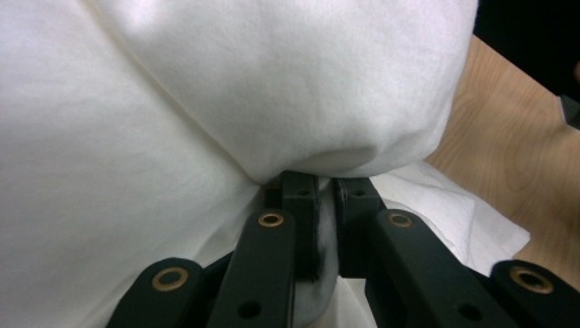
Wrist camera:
In terms of depth, which comes first from the camera: point (193, 269) or point (328, 44)?
For point (193, 269) versus point (328, 44), closer to the camera is point (193, 269).
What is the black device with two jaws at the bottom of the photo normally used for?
Gripping and holding things
What's the distance to point (208, 233) from the camera position (millimeters)?
In camera coordinates, point (208, 233) has a depth of 116 mm.
Tell me the distance from the camera to point (353, 90). [millimeters]
Point (353, 90) lies at roughly 86 mm from the camera.
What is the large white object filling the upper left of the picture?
It is a piece of white cloth.
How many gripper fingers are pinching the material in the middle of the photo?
Two gripper fingers are pinching it.
How far from the camera would you say the cloth near (207, 103) is (millimeters)?
Along the camera's viewing axis, the cloth near (207, 103) is 97 mm out.
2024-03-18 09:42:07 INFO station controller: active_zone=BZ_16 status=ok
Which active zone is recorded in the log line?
The active zone recorded is BZ_16.
